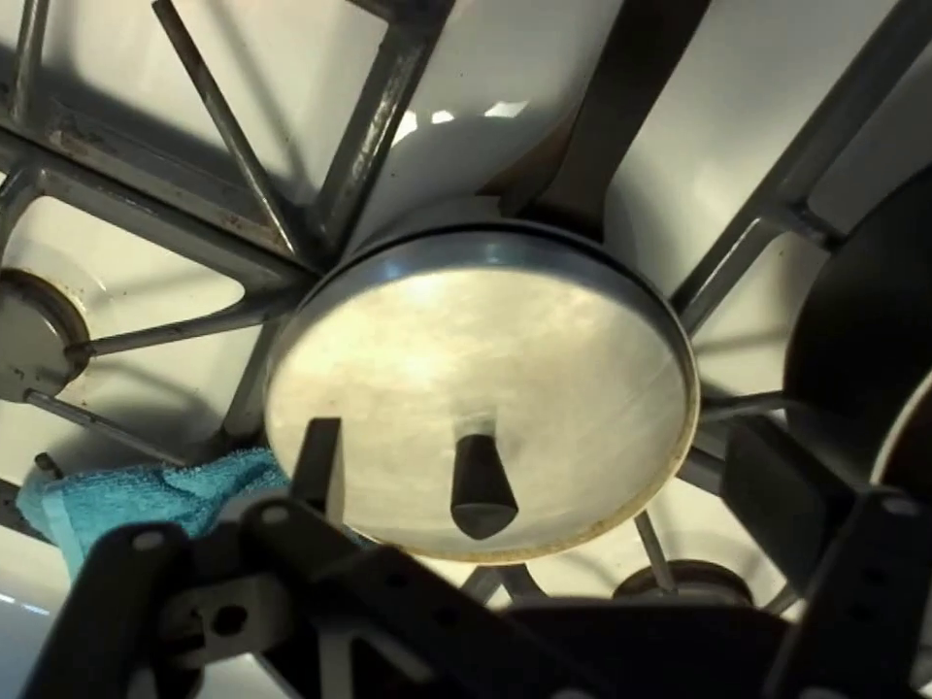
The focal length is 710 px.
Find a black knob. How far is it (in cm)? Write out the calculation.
Position in the image: (482, 501)
Endpoints: (460, 440), (492, 535)
Size in the image = sqrt((492 - 460)^2 + (535 - 440)^2) = 100 px
Physical size: about 3.3 cm
Distance from the camera = focal length * physical size / size in the image = 710 * 3.3 / 100 = 23.4 cm
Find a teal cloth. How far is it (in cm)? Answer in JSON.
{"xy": [77, 506], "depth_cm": 33.8}
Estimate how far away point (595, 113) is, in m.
0.215
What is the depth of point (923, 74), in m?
0.258
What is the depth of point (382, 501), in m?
0.274
